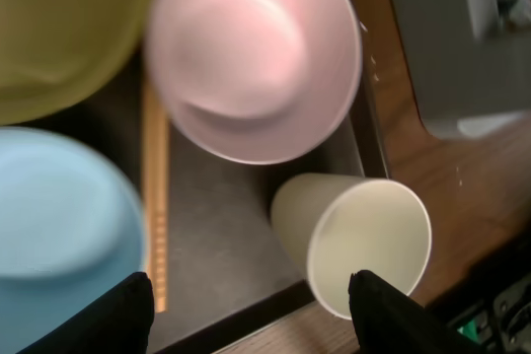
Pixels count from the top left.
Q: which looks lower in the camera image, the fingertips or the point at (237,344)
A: The point at (237,344) is lower in the camera image.
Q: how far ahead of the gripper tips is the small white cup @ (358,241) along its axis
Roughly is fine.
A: Still 10 cm.
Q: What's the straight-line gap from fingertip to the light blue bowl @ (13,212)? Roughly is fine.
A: I'd put it at 17 cm.
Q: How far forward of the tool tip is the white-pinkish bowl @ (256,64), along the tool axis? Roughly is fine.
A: 16 cm more.
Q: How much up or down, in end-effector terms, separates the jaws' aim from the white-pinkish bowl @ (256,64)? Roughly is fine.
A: That's 4 cm up, gripper frame.
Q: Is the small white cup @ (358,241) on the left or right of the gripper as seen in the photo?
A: Right!
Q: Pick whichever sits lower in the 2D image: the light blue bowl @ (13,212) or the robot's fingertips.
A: The robot's fingertips are lower in the 2D image.
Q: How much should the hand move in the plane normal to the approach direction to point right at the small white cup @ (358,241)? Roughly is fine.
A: Go 7 cm right and 6 cm down.
